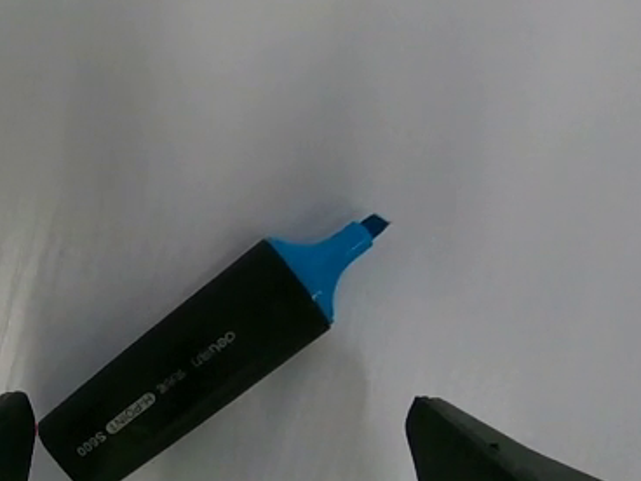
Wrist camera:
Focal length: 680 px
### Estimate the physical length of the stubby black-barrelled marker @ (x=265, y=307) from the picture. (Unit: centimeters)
9.8 cm

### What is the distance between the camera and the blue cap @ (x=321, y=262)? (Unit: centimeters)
16.3 cm

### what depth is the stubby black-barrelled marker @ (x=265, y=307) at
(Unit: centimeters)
16.1 cm

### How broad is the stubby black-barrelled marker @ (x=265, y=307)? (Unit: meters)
0.026 m

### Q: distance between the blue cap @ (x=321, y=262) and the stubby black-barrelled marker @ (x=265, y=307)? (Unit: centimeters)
1.8 cm

